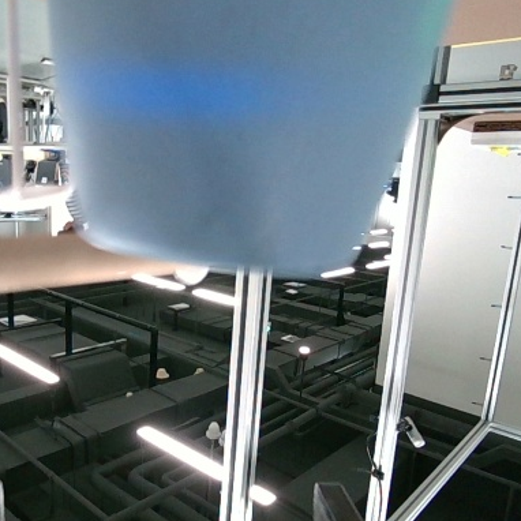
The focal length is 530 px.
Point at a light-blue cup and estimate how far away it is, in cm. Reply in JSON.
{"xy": [237, 96], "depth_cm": 9.4}
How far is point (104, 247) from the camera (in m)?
0.117
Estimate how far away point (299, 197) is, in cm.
10.1
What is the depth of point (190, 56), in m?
0.094
